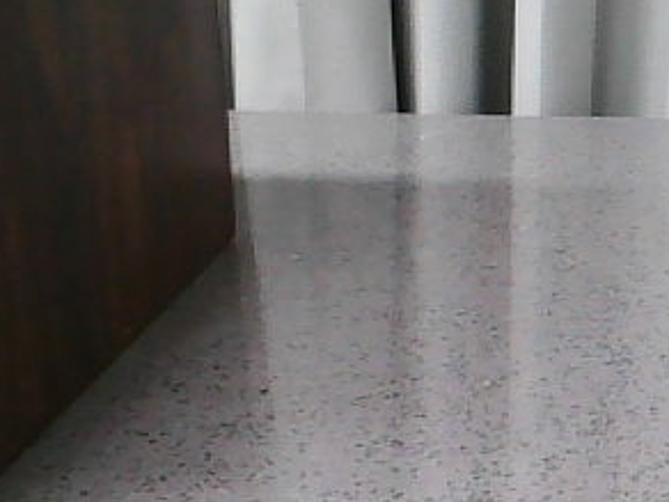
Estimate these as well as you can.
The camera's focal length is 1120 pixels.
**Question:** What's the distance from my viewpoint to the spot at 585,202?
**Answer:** 0.551 meters

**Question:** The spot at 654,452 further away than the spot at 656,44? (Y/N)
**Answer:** N

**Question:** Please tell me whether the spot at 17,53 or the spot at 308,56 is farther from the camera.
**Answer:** the spot at 308,56

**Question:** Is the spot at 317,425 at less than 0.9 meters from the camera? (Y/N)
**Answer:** Y

